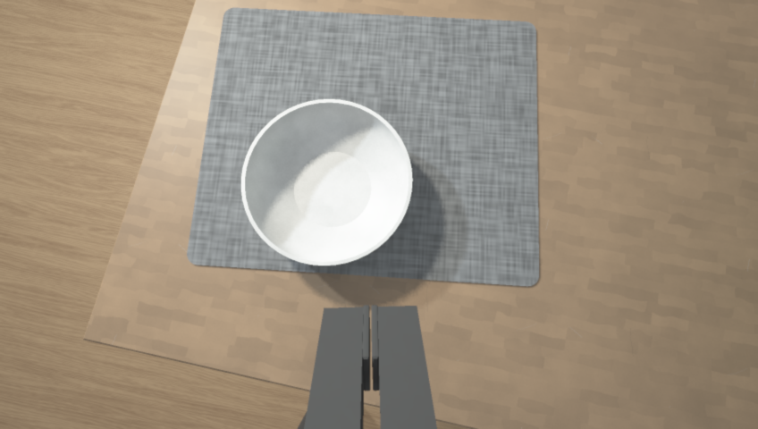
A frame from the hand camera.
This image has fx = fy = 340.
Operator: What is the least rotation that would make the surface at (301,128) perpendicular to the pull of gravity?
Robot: 45°
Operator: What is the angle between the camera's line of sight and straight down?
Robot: 9°
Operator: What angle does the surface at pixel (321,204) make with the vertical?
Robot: 90°
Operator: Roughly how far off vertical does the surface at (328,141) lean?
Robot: 64°
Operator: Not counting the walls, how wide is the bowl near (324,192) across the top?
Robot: 0.132 m
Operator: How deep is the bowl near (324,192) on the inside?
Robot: 0.034 m
